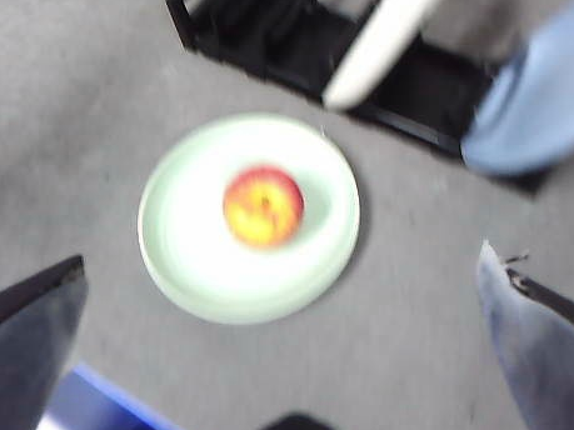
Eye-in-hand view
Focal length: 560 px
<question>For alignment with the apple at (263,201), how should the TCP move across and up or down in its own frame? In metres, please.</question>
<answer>0.020 left; 0.125 down</answer>
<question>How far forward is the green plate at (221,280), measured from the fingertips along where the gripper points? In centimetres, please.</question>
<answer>31.1</answer>
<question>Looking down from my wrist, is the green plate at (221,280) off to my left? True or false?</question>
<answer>True</answer>
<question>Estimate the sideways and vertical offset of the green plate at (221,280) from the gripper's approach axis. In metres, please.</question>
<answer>0.058 left; 0.204 down</answer>
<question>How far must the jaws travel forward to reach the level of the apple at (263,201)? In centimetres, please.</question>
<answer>30.5</answer>
